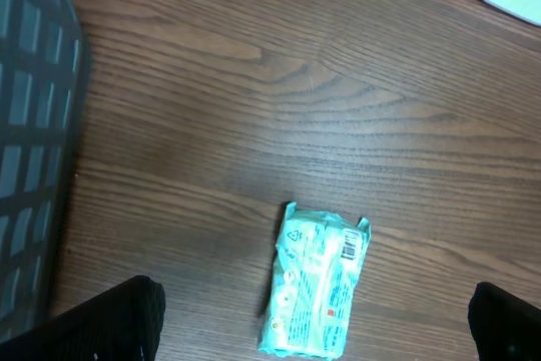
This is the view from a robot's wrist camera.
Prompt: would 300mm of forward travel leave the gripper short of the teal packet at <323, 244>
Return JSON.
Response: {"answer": false}

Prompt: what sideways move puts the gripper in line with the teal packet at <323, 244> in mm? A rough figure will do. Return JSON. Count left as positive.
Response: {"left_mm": -8}

